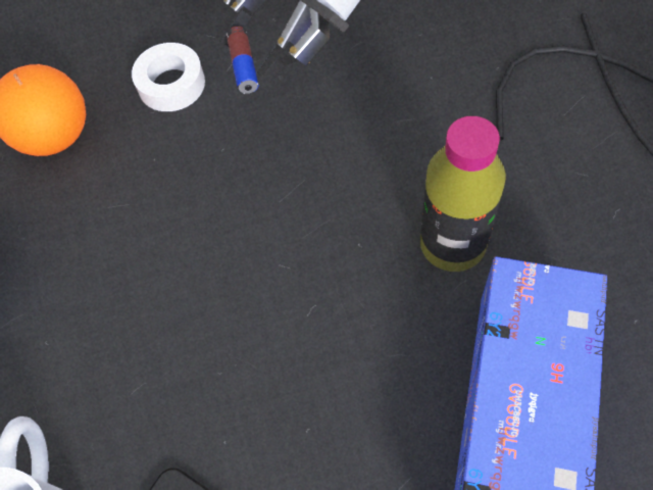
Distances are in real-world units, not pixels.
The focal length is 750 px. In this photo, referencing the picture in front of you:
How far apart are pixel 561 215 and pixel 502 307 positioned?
13.7cm

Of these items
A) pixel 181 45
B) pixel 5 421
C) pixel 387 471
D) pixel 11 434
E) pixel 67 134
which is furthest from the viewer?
pixel 181 45

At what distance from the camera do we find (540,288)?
45.6cm

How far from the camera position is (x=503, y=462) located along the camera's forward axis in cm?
41.2

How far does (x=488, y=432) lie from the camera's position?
420 millimetres

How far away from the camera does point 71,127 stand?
1.902ft

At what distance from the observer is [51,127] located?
56.6 centimetres

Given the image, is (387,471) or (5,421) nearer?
(387,471)

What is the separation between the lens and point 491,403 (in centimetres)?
42.7

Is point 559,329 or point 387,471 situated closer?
point 559,329

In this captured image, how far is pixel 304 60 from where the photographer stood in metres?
0.484

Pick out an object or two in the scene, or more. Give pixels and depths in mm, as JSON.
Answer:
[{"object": "bottle", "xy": [462, 195], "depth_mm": 454}, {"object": "battery", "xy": [242, 60], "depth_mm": 510}]

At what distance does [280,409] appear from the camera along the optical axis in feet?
1.654

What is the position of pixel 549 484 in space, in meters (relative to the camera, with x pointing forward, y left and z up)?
(0.405, -0.120, -0.129)

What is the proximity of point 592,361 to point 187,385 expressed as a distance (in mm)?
263

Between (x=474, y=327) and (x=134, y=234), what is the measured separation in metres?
0.262

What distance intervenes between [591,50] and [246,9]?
28.6 cm

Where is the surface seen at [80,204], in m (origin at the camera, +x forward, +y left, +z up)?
(0.588, 0.192, 0.031)
